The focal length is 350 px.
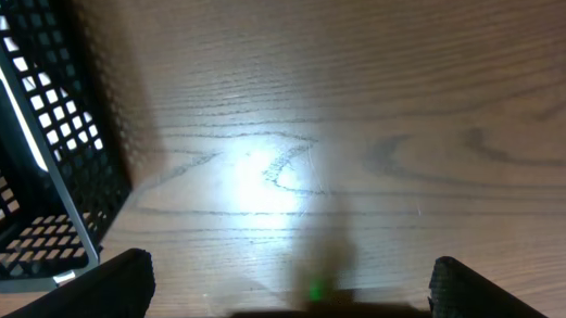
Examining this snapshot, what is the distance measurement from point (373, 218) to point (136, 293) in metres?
0.26

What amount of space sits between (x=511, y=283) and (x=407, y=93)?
223mm

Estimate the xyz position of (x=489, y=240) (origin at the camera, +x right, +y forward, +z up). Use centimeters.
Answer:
(18.9, 31.9, -7.5)

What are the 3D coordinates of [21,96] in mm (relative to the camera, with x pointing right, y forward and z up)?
(-155, 209, 37)

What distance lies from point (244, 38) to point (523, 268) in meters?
0.33

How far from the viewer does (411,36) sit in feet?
0.82

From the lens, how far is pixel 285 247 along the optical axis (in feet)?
1.14

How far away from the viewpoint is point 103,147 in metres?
0.29

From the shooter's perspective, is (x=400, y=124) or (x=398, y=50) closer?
(x=398, y=50)

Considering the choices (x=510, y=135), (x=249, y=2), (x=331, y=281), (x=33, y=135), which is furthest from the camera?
(x=331, y=281)

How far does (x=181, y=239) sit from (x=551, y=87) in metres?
0.34

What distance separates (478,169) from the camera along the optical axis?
0.953ft

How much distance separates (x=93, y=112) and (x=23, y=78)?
69mm

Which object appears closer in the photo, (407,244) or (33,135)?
(33,135)

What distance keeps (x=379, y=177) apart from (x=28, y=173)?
31.7 centimetres

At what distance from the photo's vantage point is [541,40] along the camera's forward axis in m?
0.24

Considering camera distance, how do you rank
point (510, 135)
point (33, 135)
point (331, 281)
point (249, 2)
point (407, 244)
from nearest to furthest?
point (33, 135)
point (249, 2)
point (510, 135)
point (407, 244)
point (331, 281)

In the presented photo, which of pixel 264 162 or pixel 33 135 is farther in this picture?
pixel 264 162

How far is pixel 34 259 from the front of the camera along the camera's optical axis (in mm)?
285

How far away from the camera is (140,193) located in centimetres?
33.5

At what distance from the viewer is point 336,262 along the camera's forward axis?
34.7 centimetres

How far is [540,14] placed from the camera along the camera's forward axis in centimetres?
23.7

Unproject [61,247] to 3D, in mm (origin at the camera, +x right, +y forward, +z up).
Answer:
(-182, 292, -73)
